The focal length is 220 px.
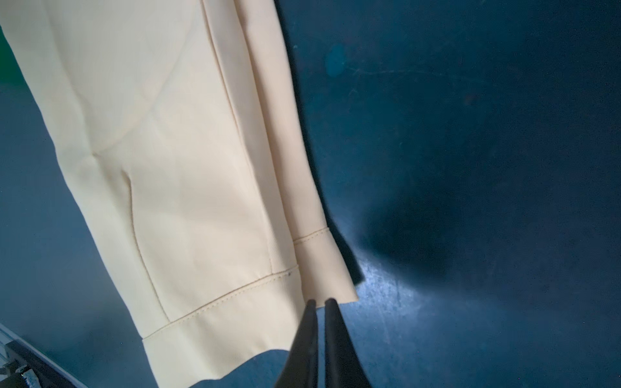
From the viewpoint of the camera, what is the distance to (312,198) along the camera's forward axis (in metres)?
0.13

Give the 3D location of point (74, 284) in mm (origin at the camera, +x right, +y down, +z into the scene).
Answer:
(-292, 108, 261)

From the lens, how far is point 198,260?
0.15 metres

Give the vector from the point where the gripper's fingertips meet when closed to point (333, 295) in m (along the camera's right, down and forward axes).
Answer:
(0.011, 0.009, 0.036)

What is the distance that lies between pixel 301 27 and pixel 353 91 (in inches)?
1.80

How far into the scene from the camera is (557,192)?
0.09 m

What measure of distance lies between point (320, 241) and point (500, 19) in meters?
0.13

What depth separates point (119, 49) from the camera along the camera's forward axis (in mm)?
165

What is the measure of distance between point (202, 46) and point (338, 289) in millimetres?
157

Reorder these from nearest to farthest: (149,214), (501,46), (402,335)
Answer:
(501,46) < (402,335) < (149,214)

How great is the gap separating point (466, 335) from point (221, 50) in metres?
0.20

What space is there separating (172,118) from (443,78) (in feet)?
0.53

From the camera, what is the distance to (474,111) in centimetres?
9.8

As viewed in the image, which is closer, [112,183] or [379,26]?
[379,26]

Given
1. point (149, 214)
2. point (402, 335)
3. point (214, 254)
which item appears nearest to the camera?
point (402, 335)

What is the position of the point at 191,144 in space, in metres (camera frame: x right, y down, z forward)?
(-0.084, -0.028, 0.144)

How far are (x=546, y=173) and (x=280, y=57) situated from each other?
13.9 cm

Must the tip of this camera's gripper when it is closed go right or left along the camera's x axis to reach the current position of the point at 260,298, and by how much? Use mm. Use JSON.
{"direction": "left", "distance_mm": 37}

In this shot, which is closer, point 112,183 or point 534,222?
point 534,222

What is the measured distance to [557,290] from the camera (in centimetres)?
9.5

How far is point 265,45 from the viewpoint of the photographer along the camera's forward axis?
4.98 inches

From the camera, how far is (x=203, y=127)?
138mm

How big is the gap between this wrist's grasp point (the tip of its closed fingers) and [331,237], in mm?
44

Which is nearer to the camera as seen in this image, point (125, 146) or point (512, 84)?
point (512, 84)

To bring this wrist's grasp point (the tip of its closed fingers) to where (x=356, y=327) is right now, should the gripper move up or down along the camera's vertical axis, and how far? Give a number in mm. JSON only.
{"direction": "down", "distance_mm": 29}

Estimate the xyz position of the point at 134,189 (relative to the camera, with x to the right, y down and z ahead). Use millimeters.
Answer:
(-148, 1, 175)

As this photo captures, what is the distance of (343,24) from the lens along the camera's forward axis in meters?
0.11
